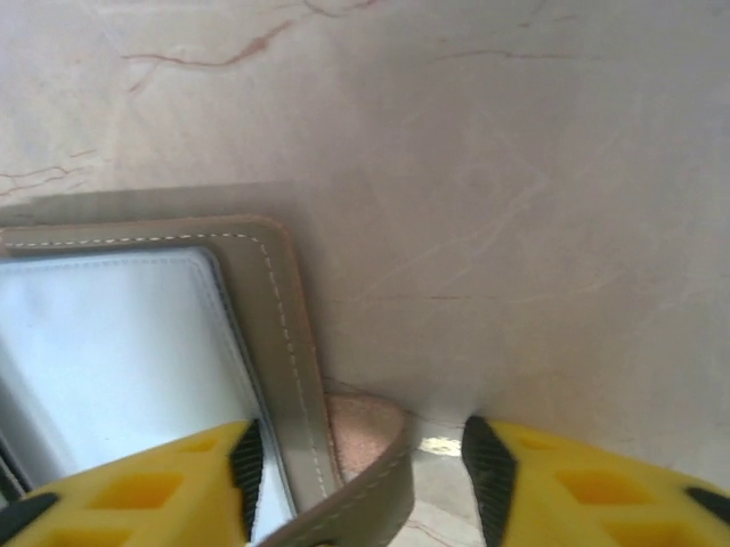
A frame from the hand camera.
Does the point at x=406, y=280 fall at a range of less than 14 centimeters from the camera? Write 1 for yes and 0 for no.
1
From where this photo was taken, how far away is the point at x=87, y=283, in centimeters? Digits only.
8.4
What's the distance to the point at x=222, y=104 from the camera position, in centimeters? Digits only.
7.3
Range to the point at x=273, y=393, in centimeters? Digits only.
8.9
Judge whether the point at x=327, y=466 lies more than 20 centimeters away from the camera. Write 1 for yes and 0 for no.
0
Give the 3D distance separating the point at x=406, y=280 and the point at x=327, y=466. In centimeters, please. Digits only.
4.6
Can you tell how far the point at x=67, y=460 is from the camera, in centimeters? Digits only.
10.7
